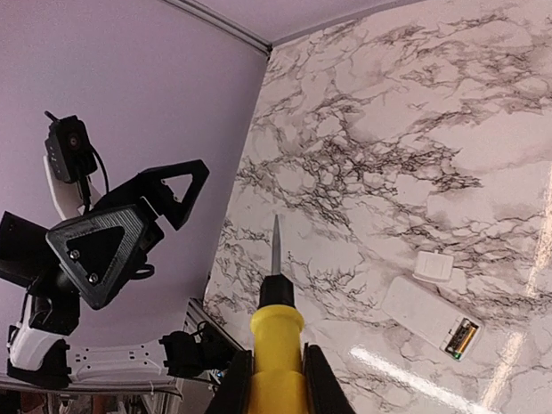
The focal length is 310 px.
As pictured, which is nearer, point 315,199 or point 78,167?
point 78,167

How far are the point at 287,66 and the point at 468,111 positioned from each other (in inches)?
17.82

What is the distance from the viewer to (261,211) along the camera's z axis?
24.78 inches

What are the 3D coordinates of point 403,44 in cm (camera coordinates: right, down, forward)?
(21.3, -26.8, 43.0)

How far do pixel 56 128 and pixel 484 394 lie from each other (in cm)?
49.9

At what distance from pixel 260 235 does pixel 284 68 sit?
39.5cm

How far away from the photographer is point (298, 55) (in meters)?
0.647

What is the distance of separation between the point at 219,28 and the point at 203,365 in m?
0.815

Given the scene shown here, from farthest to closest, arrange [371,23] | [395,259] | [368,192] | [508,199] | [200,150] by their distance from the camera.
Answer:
[200,150] > [371,23] > [368,192] > [395,259] > [508,199]

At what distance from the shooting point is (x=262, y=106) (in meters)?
0.716

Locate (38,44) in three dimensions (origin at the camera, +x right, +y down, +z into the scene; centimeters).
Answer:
(-51.4, -35.4, 46.1)

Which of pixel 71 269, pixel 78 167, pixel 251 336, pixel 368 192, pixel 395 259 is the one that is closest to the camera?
pixel 71 269

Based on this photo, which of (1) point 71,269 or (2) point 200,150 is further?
(2) point 200,150

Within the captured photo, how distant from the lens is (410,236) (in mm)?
374

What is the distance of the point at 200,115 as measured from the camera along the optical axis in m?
0.733

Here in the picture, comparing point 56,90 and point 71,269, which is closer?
point 71,269

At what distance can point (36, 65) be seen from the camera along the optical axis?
0.470 meters

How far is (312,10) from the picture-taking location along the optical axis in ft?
1.938

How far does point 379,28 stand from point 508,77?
0.266m

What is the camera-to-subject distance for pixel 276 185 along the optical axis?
0.610 m

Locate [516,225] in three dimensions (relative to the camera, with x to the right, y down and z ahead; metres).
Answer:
(0.269, 0.021, 0.270)

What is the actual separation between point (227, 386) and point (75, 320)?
322 millimetres

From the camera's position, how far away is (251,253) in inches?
24.66
